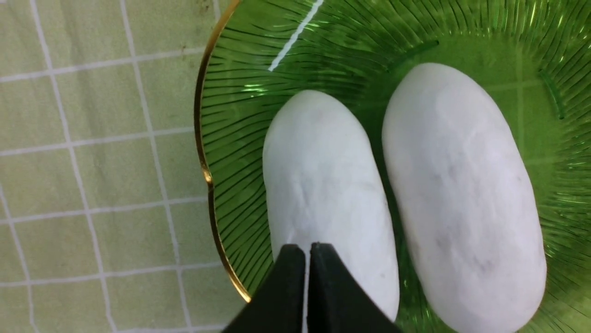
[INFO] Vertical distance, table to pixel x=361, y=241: 2 inches
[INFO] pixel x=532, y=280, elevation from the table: 2 inches
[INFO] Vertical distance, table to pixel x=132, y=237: 0 inches
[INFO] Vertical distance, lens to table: 8 inches
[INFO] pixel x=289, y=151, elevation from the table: 2 inches
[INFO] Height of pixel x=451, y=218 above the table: 2 inches
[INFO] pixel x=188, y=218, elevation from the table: 0 inches
